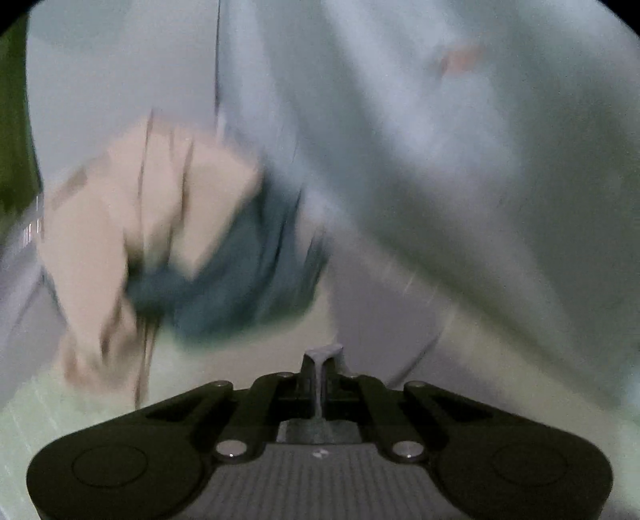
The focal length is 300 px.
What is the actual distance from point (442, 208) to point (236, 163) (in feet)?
0.792

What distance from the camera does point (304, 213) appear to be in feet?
1.568

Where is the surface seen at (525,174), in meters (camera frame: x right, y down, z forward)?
(0.230, -0.130, 0.255)

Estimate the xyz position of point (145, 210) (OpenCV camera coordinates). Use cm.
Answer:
(-15.9, -7.4, 23.5)

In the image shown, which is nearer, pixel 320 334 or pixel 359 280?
pixel 320 334

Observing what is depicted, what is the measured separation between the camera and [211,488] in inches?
1.77

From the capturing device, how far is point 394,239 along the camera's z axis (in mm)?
414

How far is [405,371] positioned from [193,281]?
233 mm

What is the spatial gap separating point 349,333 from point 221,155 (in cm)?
23.7

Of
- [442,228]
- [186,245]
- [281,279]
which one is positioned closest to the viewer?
[186,245]

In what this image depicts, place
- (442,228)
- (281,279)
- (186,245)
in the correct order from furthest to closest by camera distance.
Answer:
(442,228)
(281,279)
(186,245)

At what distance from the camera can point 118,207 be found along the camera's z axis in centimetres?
23.6

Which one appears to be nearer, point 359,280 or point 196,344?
point 196,344

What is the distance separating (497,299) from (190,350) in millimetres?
383

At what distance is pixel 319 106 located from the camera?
1.157 feet

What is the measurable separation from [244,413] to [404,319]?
1.007 feet

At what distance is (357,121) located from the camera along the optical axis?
0.332 meters

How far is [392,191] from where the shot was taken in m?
0.364

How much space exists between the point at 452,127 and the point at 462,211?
102mm

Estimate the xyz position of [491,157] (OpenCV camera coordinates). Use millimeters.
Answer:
(193, -150, 269)

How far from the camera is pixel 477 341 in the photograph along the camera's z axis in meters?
0.352

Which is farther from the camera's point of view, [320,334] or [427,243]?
[427,243]

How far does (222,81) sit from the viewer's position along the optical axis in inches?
16.90
